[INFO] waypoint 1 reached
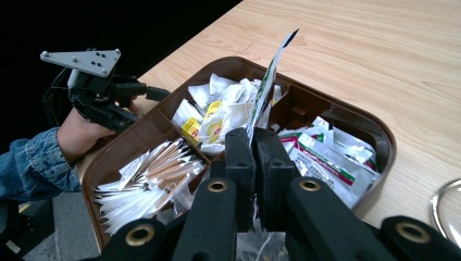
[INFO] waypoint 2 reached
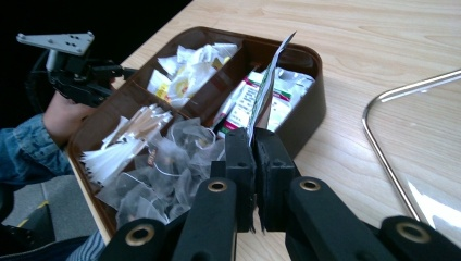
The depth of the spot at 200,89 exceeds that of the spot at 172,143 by 38 mm.
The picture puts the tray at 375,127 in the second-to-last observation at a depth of 201 mm.
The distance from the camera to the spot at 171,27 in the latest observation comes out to 545 mm.
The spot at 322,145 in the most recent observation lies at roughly 242 mm from the camera.
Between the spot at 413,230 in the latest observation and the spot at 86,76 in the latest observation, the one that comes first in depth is the spot at 413,230 in the latest observation.
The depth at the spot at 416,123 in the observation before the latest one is 250 mm.
